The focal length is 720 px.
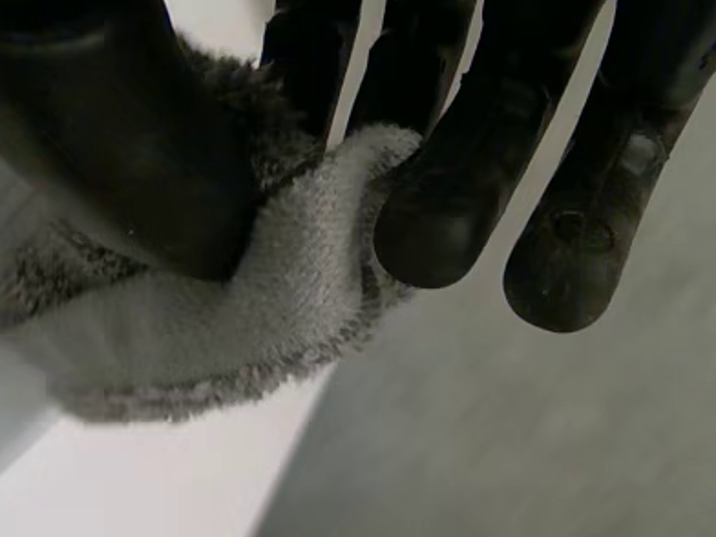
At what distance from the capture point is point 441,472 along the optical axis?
2.473 ft

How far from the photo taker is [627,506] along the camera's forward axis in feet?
2.391

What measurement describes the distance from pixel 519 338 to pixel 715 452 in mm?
221

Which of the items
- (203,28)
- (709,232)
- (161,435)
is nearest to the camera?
(161,435)

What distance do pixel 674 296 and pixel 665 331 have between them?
0.112ft

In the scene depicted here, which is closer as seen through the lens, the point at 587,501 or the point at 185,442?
the point at 185,442

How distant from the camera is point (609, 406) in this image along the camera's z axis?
69.1 cm

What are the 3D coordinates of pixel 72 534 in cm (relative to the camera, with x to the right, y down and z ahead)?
(-10.5, 9.7, 25.2)

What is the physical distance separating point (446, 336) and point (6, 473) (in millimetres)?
507

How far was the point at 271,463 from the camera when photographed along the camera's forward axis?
0.419 metres

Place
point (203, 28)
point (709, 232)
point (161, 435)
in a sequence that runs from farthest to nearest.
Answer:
point (709, 232) > point (203, 28) > point (161, 435)

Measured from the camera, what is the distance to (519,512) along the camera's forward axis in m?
0.755

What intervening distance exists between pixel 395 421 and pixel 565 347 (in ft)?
0.615

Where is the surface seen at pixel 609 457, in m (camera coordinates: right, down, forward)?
(0.250, 0.188, 0.710)

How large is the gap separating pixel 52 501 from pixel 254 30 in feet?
1.444

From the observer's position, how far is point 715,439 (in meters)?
0.684

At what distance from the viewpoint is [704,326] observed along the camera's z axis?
0.646 meters

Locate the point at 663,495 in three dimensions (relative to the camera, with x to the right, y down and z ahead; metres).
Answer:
(0.308, 0.229, 0.717)

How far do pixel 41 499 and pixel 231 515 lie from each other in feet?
0.443

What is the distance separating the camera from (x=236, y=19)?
55.8cm

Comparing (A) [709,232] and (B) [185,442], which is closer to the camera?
(B) [185,442]

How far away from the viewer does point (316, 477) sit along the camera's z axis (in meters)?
0.789

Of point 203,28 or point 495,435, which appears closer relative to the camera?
point 203,28
